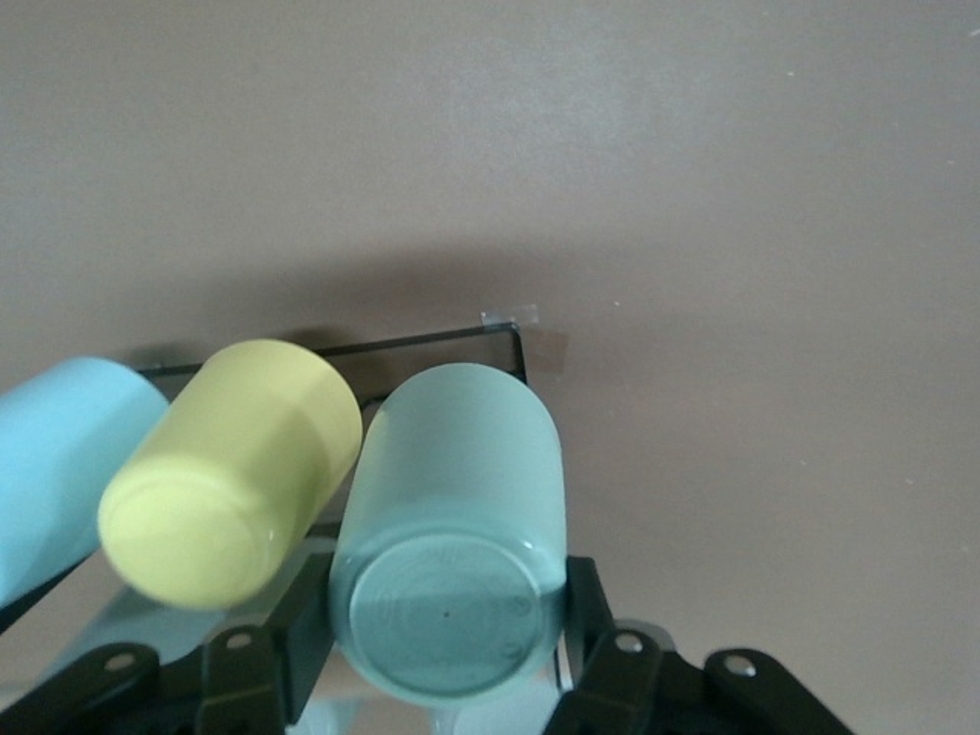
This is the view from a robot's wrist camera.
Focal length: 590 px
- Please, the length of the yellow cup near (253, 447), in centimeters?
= 10.1
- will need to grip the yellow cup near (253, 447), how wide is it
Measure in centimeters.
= 6.0
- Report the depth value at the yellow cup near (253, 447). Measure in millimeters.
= 192
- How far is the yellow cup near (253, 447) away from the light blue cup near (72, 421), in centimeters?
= 8.1
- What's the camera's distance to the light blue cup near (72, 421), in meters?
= 0.216
